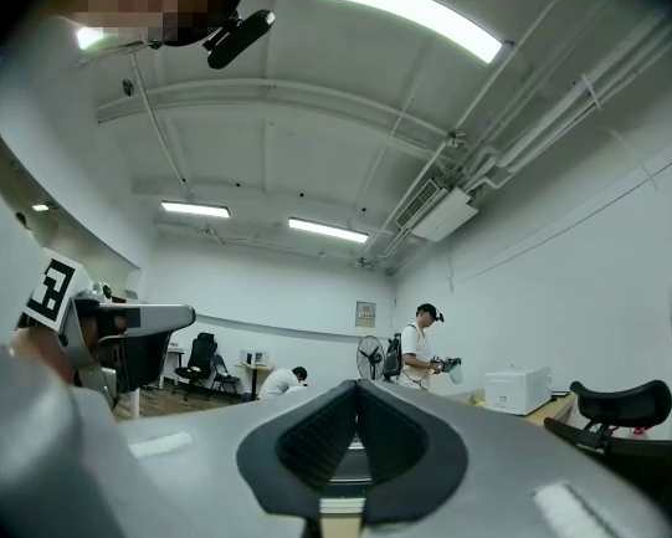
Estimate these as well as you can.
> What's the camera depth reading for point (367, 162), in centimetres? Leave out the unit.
238
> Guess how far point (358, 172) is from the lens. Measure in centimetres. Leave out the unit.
254
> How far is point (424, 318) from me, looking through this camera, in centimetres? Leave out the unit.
171
